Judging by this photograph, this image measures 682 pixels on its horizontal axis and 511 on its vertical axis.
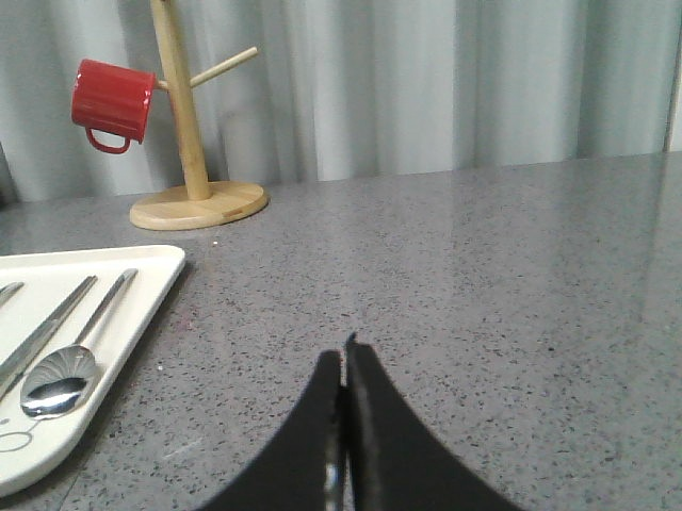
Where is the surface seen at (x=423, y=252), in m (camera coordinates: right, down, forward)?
(0.072, 0.008, 0.436)

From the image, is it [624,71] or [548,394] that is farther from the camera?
[624,71]

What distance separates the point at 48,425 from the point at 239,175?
0.456m

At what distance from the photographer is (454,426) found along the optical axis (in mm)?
245

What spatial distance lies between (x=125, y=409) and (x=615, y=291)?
0.309 meters

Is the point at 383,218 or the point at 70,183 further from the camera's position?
the point at 70,183

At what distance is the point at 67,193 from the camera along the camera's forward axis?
698 millimetres

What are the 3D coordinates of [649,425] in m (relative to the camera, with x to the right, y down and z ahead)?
(0.139, 0.081, 0.236)

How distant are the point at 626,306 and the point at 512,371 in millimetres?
107

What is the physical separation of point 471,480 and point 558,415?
0.205 m

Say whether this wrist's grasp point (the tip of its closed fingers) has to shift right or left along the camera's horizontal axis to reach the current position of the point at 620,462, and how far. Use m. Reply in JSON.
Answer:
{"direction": "right", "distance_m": 0.114}

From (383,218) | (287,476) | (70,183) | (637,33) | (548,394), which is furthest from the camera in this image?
(70,183)

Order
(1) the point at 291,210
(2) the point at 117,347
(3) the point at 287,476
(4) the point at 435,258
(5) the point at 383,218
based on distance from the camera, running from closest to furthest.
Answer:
(3) the point at 287,476 → (2) the point at 117,347 → (4) the point at 435,258 → (5) the point at 383,218 → (1) the point at 291,210

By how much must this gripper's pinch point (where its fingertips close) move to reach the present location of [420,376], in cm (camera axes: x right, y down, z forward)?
(4.1, 3.9, 16.4)

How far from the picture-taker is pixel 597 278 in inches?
14.59

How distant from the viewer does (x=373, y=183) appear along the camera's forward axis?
0.650 m

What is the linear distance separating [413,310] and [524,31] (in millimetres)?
436

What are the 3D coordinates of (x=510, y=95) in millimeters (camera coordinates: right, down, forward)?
(214, -183, 653)

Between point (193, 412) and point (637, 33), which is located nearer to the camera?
point (193, 412)

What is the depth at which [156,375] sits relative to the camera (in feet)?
0.989

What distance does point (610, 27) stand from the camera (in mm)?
624

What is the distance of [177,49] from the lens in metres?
0.531

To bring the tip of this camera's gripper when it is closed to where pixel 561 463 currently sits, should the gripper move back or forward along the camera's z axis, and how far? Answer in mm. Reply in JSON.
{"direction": "forward", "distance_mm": 103}

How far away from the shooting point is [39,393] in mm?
278

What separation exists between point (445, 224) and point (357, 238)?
8.7cm

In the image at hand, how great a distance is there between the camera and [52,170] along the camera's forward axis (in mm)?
687

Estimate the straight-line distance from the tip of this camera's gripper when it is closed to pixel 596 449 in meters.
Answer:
0.162
